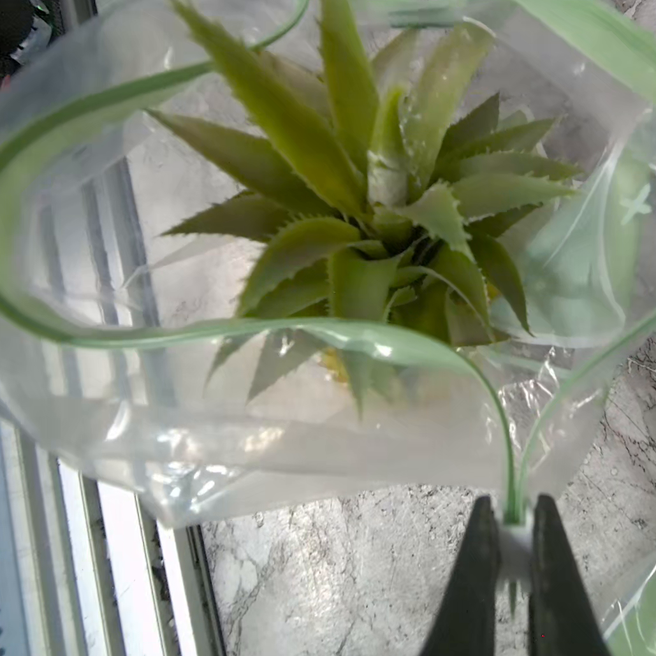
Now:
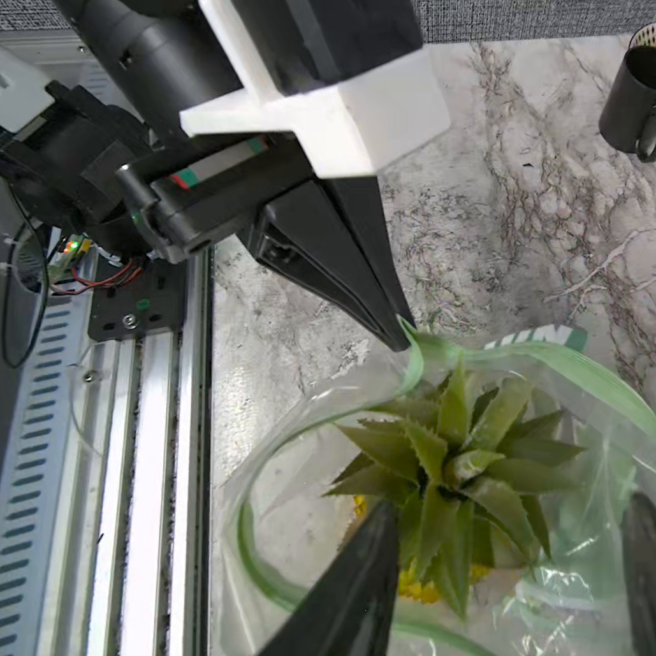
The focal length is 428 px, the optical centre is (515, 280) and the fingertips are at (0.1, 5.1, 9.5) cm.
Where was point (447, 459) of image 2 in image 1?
[358, 183]
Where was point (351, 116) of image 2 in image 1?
out of view
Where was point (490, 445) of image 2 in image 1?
[427, 158]
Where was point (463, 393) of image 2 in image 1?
[356, 38]
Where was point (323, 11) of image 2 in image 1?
out of view
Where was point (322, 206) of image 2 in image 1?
out of view
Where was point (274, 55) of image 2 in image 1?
out of view
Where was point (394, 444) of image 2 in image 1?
[267, 161]
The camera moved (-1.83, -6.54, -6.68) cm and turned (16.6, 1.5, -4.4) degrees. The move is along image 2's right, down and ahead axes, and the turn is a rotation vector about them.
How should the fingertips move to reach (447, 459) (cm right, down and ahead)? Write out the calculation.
Match in image 1: (358, 183)
Lens distortion: small, but non-square pixels can throw off triangulation
Depth ≈ 17.5 cm
Right of the camera ≈ -2.8 cm
Down from the camera ≈ 6.8 cm
From the fingertips = (right, down, depth) - fingertips = (-2.8, 6.8, 17.5) - (0.1, 5.1, 9.5) = (-2.9, 1.7, 8.0) cm
Would the fingertips close on that exact spot? no
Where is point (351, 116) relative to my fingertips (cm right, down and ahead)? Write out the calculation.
Match in image 1: out of view, so can't triangulate
Depth ≈ 9.8 cm
Right of the camera ≈ -3.8 cm
Down from the camera ≈ -3.5 cm
From the fingertips = (right, down, depth) - fingertips = (-3.8, -3.5, 9.8) - (0.1, 5.1, 9.5) = (-3.9, -8.6, 0.3) cm
Would the fingertips close on that exact spot? no
